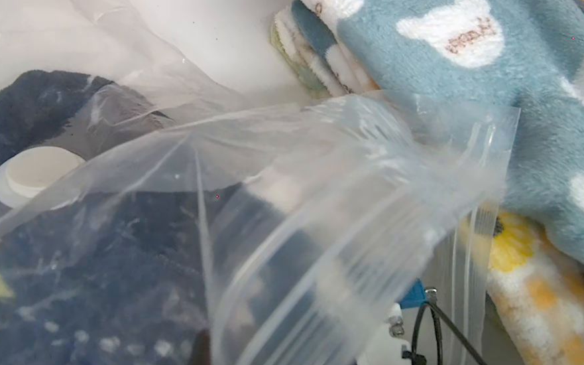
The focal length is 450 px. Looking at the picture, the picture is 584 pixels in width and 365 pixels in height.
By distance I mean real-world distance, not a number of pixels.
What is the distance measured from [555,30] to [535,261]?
0.524 feet

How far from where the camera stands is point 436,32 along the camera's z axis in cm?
32.1

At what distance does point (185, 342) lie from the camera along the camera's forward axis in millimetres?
288

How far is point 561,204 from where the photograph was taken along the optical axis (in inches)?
10.71

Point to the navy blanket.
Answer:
[36, 323]

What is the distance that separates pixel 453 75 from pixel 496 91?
0.029m

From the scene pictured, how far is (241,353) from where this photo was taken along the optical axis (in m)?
0.096

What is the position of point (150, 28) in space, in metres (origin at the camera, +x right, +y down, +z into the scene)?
(-0.156, -0.158, 0.456)

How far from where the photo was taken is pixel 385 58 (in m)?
0.315

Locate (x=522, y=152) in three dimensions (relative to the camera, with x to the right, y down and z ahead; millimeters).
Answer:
(135, -20, 295)

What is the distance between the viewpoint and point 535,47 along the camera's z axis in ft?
1.098

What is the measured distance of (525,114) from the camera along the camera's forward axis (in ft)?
1.003

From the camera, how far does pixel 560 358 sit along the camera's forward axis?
0.917 ft
